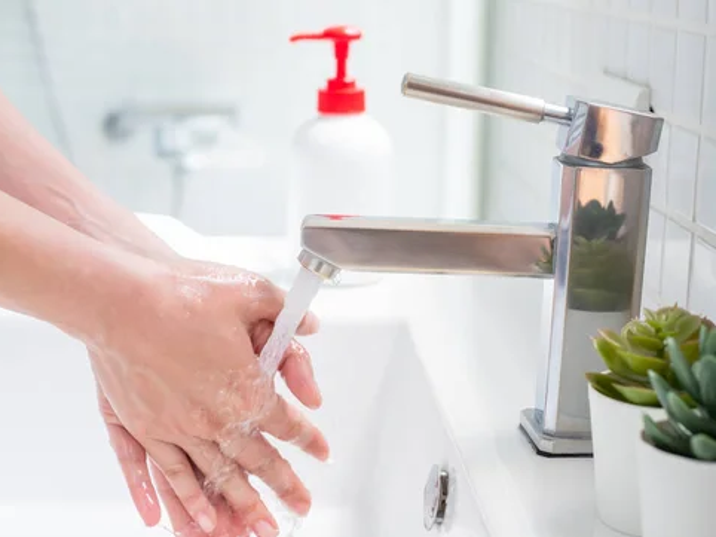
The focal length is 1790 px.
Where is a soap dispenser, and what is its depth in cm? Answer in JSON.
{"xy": [339, 149], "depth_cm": 127.0}
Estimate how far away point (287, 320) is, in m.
0.950
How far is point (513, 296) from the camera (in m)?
1.243
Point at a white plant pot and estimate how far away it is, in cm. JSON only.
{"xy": [617, 460], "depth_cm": 83.9}
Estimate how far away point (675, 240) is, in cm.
101.3
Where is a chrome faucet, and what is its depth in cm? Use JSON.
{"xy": [539, 250], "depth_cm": 92.0}
